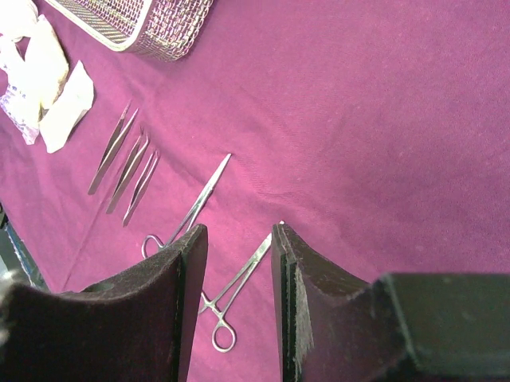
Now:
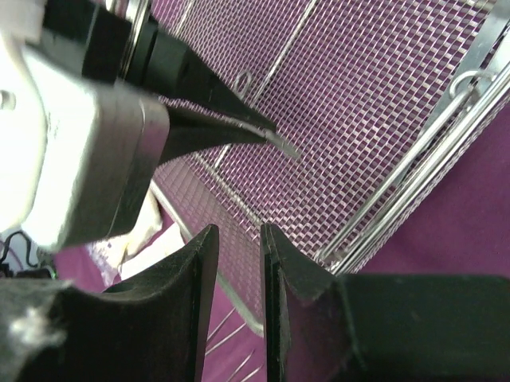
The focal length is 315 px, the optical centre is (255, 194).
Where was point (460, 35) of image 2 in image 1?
out of view
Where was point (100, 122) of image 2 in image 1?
out of view
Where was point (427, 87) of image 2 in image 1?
out of view
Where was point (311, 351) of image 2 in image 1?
on the gripper
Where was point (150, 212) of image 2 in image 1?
[55, 58]
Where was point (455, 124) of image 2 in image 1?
out of view
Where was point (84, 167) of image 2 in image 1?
out of view
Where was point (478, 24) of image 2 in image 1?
out of view
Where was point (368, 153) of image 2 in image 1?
out of view
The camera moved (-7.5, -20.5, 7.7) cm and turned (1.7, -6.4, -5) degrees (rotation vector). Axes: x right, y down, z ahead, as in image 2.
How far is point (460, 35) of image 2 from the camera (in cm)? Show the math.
Same point in image 1: out of view, so can't triangulate
Depth by eye ≈ 19.2 cm
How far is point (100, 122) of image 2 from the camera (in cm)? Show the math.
Same point in image 1: out of view, so can't triangulate
Depth by eye ≈ 6.5 cm
